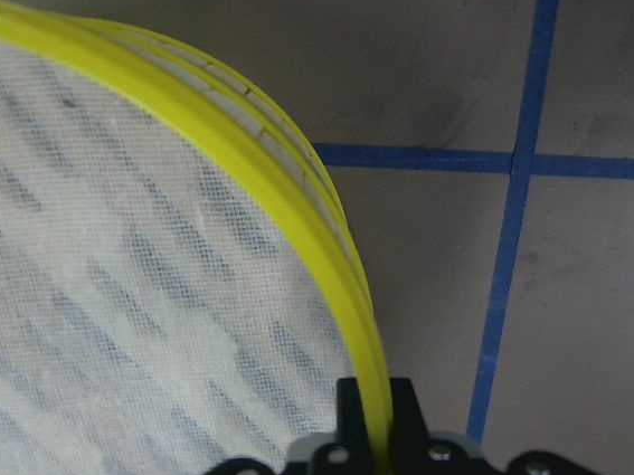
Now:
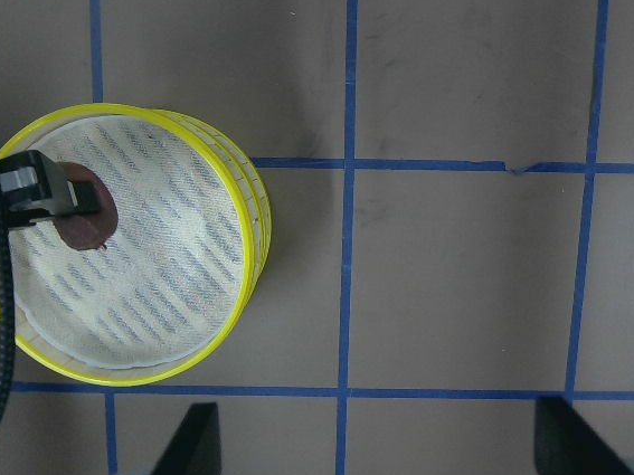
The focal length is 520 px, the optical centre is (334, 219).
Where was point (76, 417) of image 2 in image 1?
out of view
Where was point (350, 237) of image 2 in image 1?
[502, 305]
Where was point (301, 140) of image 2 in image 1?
[429, 111]
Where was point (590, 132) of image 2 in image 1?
out of view
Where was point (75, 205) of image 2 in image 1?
moved
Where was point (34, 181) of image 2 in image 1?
moved
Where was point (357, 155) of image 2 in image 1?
[539, 149]
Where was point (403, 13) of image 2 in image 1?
out of view
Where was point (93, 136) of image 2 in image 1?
out of view
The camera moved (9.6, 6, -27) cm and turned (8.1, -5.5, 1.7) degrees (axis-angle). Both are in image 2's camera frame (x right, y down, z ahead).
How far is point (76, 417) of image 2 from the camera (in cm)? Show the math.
In image 1: out of view, so can't triangulate
Depth ≈ 54.7 cm
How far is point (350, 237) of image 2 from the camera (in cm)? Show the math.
In image 1: (502, 305)
Lens distortion: small
Without the rotation = (502, 305) rotated by (-8.1, 5.5, -1.7) degrees = (570, 382)
Shift in x = 570 - 350 = 220 px
Pixels from centre = 570 - 334 = 236 px
Depth = (focal length · move right - pixels from centre · move ahead) / shift = (520 · 9.6 - 236 · (-27)) / 220 = (4992 - (-6372)) / 220 = 11364 / 220 = 51.7 cm
